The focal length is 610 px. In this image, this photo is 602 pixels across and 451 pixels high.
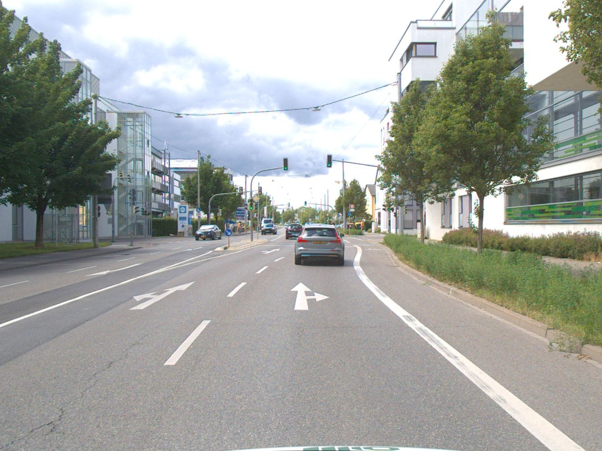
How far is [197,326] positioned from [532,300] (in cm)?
550

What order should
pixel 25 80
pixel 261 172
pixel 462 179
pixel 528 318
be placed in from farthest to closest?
pixel 261 172, pixel 25 80, pixel 462 179, pixel 528 318

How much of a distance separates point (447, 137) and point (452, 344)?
33.0 ft

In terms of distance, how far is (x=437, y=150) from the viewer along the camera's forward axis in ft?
55.3

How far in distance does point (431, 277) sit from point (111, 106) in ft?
214

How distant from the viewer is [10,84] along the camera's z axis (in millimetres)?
29901

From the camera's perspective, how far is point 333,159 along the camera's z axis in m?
47.1

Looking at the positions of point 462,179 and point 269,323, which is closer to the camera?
point 269,323

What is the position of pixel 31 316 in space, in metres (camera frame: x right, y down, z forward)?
(-4.58, 1.47, 10.47)

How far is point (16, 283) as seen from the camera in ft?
57.2

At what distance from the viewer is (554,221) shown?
2926 centimetres

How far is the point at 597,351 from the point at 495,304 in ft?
12.5

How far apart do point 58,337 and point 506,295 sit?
7826 millimetres

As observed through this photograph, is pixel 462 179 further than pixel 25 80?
No

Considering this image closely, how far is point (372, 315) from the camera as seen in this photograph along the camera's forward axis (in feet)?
34.2

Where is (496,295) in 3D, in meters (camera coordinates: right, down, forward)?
(3.82, 1.30, 11.78)

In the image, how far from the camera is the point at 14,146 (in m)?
30.2

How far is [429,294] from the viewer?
13.5 m

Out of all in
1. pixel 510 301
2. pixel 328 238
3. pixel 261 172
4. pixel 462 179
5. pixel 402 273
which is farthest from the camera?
pixel 261 172

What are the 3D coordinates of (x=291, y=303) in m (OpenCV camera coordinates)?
(-0.17, 1.42, 11.68)

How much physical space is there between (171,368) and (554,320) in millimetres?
5266

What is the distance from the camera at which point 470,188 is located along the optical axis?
18.3m

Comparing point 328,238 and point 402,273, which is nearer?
point 402,273
